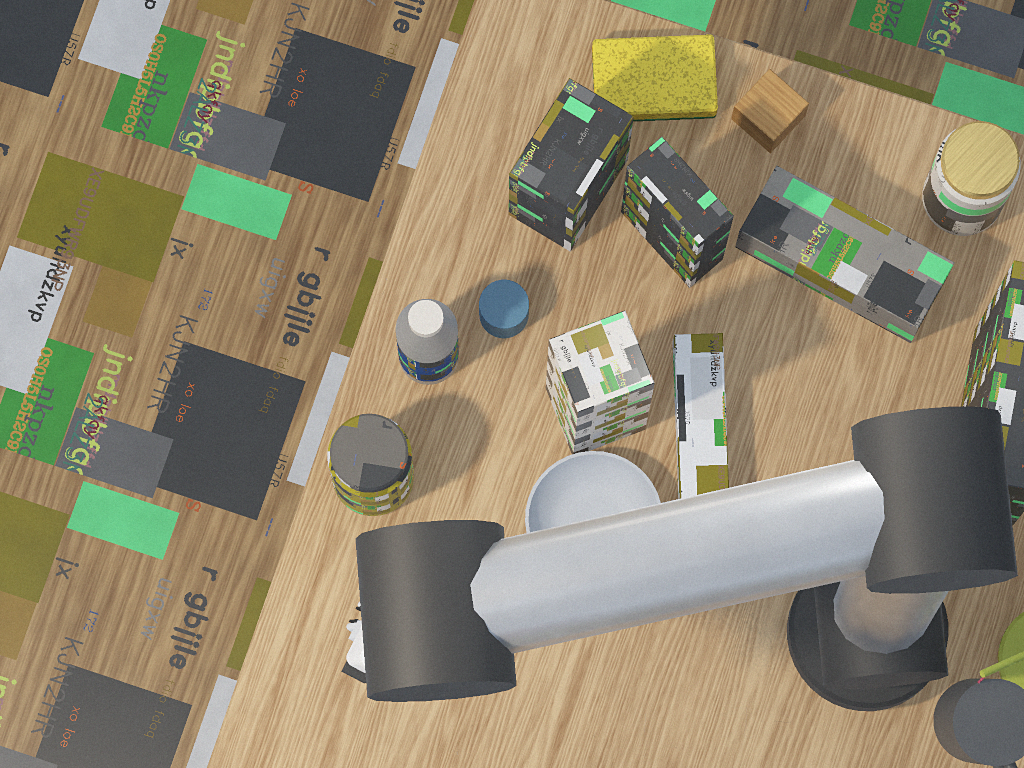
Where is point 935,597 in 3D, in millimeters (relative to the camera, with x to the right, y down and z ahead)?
(322, 162, 3137)

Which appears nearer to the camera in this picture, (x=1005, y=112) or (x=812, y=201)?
(x=812, y=201)

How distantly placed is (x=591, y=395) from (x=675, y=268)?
0.270 m

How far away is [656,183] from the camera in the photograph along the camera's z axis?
353.1cm

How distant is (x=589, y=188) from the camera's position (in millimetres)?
3556

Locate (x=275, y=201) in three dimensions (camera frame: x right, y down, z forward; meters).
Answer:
(-0.257, -0.199, 4.484)

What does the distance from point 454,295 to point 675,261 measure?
0.201 m

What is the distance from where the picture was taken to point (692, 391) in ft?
11.933

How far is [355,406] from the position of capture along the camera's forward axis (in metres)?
3.672

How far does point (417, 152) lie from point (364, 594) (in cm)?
160.7

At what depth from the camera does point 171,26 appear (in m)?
4.521

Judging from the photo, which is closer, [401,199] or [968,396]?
[968,396]

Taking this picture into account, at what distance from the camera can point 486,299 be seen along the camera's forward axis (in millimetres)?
3645

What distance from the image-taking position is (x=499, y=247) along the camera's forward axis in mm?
3700

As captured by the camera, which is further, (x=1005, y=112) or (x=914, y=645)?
(x=1005, y=112)

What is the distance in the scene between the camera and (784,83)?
3680 mm

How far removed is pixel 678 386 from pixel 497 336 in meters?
0.171
